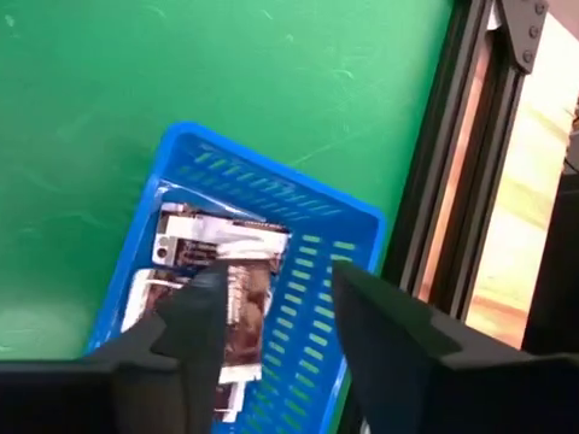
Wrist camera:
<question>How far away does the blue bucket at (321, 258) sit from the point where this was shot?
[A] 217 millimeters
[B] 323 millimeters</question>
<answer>A</answer>
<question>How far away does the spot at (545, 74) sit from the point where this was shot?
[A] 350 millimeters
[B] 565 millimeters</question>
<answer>A</answer>
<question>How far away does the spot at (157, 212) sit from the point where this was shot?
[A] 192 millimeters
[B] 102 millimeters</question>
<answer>A</answer>
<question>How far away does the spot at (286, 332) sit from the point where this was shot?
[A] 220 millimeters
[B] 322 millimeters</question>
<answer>A</answer>
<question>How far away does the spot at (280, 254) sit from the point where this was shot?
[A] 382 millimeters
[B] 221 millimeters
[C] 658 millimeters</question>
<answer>B</answer>
